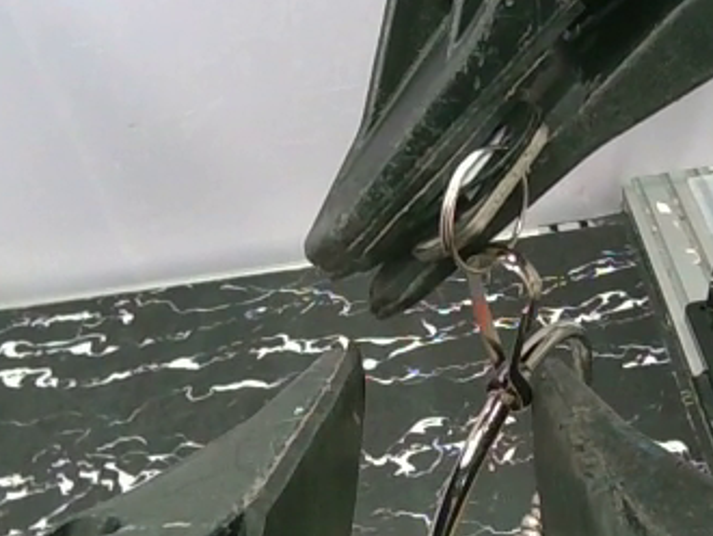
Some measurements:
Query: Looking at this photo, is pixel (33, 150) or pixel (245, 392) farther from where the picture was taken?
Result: Pixel (33, 150).
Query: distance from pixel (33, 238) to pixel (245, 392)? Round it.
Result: 32 cm.
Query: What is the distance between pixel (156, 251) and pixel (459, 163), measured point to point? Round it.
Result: 78 cm.
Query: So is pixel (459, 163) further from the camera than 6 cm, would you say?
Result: Yes.
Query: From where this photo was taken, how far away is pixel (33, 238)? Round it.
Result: 88 cm.
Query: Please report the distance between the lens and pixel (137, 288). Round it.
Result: 85 cm.
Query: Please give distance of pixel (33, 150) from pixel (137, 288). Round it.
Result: 16 cm.
